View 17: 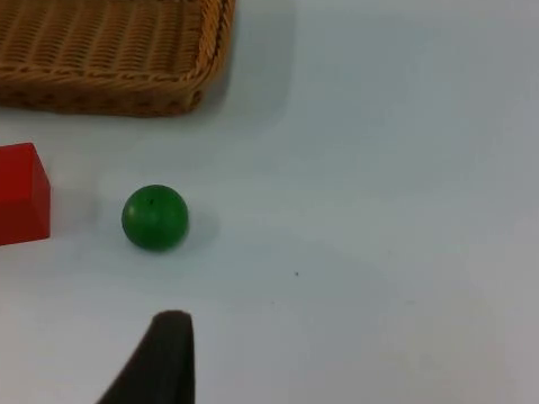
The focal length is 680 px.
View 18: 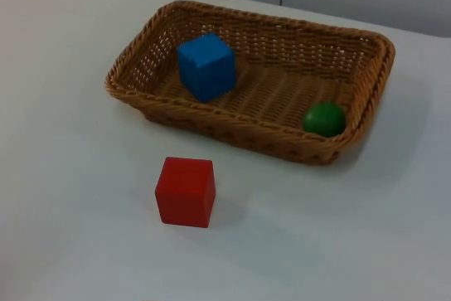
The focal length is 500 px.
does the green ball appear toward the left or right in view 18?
right

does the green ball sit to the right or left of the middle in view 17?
left

